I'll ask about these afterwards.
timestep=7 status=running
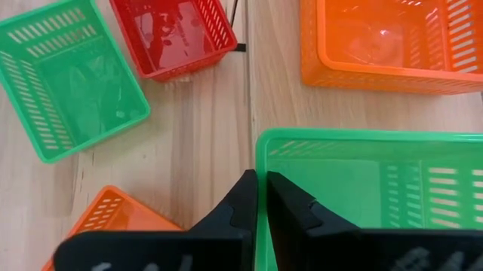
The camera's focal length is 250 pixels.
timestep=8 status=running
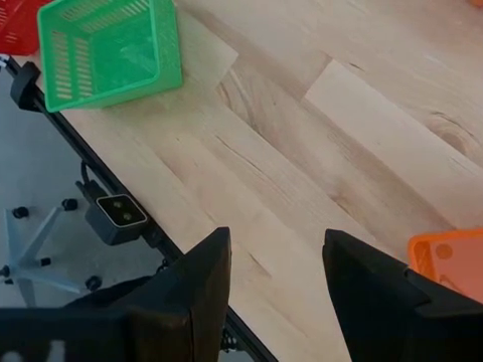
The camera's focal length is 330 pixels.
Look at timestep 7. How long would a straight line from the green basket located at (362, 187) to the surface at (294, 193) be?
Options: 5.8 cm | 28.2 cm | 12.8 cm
12.8 cm
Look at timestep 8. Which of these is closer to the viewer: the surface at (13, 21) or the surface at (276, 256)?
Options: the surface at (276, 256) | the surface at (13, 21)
the surface at (276, 256)
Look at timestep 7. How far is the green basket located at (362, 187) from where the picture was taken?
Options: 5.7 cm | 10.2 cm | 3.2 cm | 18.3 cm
18.3 cm
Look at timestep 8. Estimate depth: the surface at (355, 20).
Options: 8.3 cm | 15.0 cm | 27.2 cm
27.2 cm
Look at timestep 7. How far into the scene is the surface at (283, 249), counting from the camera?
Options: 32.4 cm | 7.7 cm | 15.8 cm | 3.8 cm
7.7 cm
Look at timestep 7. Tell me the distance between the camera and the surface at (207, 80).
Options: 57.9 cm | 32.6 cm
32.6 cm
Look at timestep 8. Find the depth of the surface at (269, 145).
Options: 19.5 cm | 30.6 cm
30.6 cm
